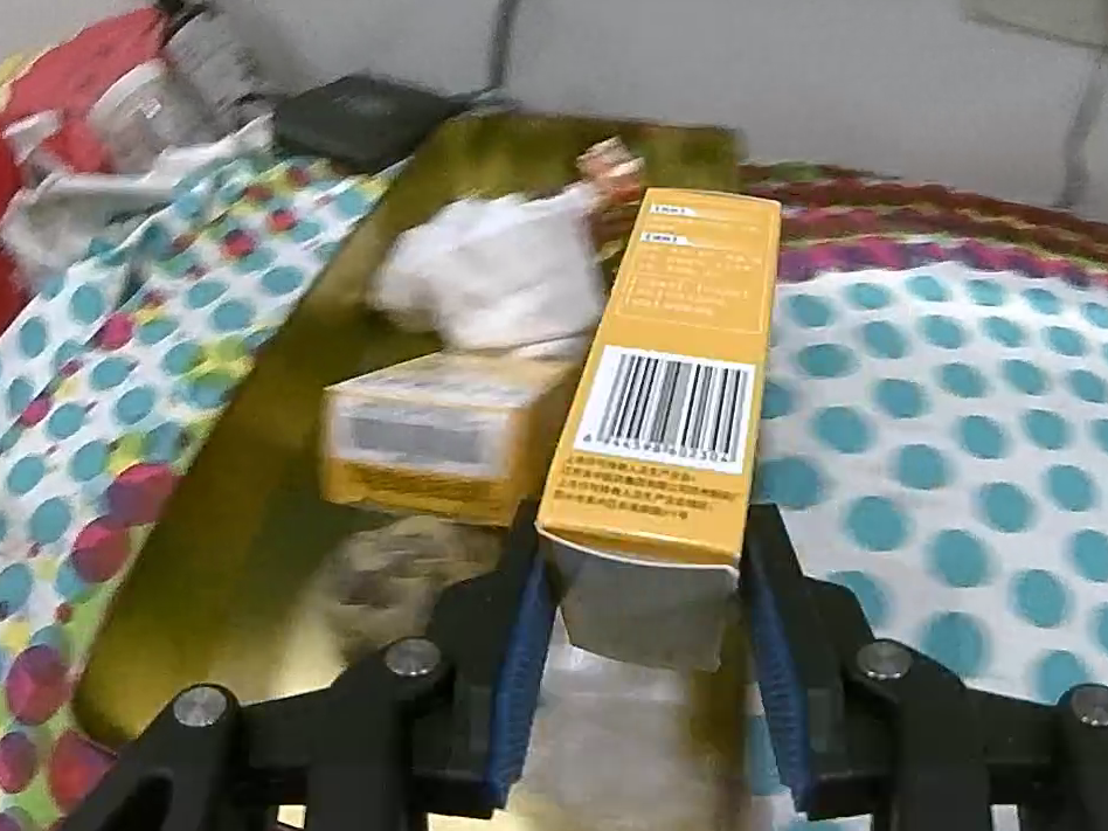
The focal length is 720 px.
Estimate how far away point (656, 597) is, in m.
0.10
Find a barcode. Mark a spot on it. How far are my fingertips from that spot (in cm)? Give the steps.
Where the fingertips would meet: pixel (644, 516), depth ~ 13.1 cm
Barcode: pixel (680, 410), depth ~ 11.2 cm
Ahead = object depth - fingertip depth = 11.2 - 13.1 = -1.9 cm
Right of the fingertips ~ 0.6 cm
Down from the fingertips ~ -2.2 cm
Total distance = sqrt(ahead**2 + right**2 + down**2) = sqrt((-1.9)**2 + 0.6**2 + (-2.2)**2) = 3.0 cm
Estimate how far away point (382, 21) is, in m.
0.47
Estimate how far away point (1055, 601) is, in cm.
20.4
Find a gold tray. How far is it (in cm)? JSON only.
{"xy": [213, 606], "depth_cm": 17.7}
